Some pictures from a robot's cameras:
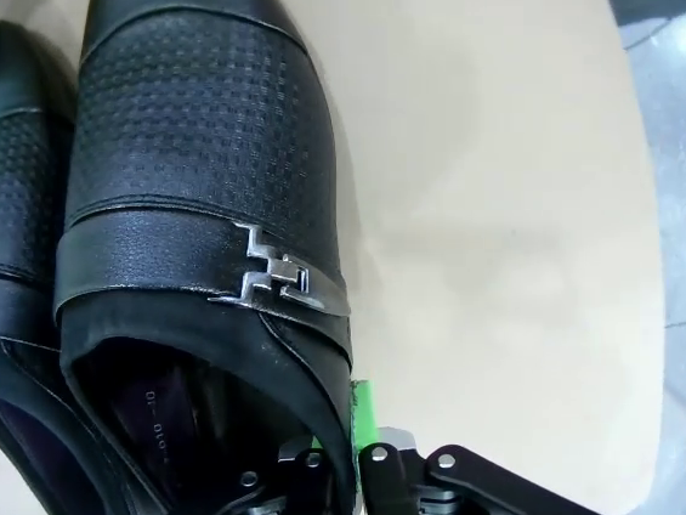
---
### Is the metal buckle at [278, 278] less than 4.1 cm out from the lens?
No.

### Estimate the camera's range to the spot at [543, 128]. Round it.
Approx. 17 cm.

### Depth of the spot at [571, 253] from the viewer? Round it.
Approx. 18 cm.

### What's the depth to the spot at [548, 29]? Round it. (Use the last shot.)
Approx. 16 cm.

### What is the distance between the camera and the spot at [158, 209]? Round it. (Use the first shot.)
Approx. 9 cm.

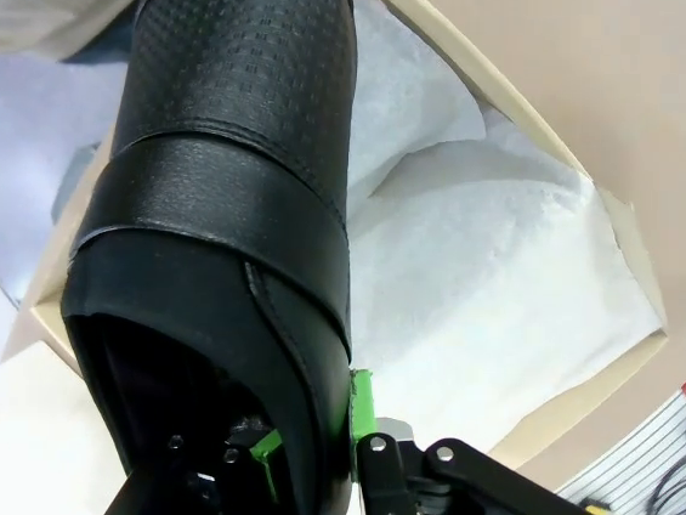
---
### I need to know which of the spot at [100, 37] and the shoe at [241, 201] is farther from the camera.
The spot at [100, 37].

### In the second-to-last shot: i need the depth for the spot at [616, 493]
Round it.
Approx. 21 cm.

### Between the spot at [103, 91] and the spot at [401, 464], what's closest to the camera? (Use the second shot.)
The spot at [401, 464].

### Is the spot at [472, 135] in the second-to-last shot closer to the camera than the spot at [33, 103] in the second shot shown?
Yes.

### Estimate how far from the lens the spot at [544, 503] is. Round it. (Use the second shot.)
Approx. 8 cm.

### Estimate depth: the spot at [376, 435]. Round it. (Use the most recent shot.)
Approx. 10 cm.

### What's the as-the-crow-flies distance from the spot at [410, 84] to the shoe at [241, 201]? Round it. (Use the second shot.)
Approx. 19 cm.

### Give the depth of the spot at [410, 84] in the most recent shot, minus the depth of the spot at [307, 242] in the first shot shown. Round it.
13 cm.

